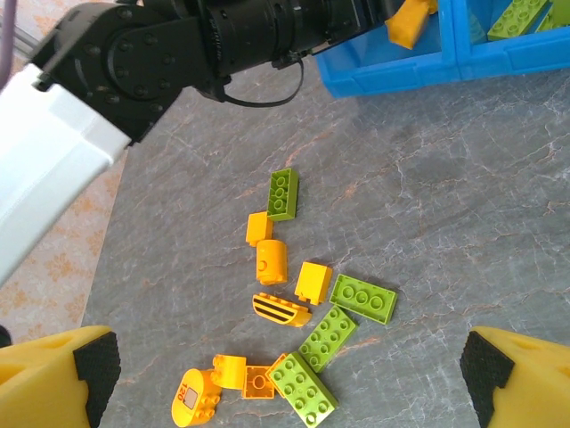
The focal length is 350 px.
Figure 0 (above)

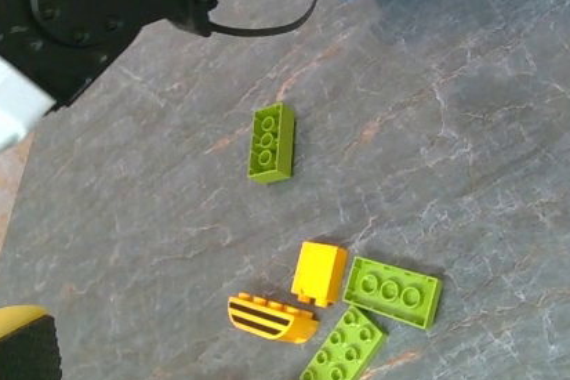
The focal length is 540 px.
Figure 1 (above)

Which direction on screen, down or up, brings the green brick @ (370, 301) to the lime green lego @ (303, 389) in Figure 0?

Down.

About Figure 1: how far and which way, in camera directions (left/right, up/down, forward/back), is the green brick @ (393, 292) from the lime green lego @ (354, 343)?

Right by 2.7 cm, then up by 3.4 cm, then forward by 0.1 cm.

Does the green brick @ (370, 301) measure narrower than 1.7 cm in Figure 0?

No.

